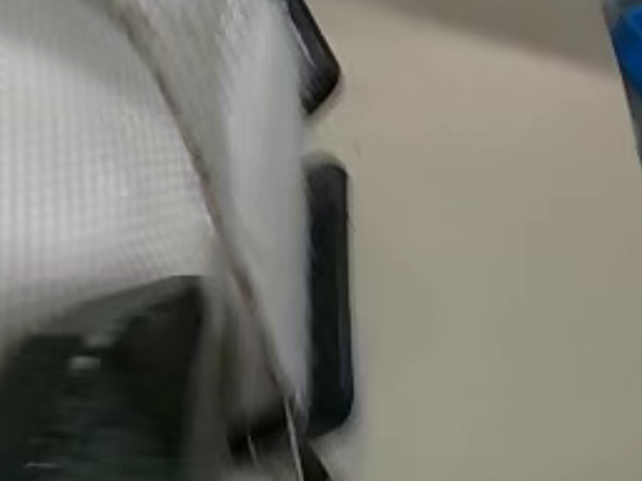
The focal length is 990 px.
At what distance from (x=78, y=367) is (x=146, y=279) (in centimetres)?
2.5

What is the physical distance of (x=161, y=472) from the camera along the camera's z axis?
88mm

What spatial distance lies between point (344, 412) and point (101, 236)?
61 mm

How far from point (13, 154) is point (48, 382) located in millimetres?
31

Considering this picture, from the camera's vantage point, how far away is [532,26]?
0.25m

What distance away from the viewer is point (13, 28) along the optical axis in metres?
0.11

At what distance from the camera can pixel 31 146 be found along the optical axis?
0.10 m

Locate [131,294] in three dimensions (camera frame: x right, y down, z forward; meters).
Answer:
(-0.017, 0.005, 0.094)

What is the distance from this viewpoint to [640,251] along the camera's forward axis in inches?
8.53

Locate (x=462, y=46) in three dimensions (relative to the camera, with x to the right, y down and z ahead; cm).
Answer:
(3.4, -4.7, 23.7)

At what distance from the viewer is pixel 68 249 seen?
0.316 feet

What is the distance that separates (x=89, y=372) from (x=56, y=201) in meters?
0.03

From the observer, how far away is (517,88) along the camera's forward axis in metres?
0.24

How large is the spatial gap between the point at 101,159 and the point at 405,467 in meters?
0.07

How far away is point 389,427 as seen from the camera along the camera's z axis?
6.16 inches

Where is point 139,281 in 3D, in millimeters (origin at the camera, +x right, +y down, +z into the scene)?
(-18, 4, 99)

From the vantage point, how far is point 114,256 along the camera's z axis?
9.9 centimetres
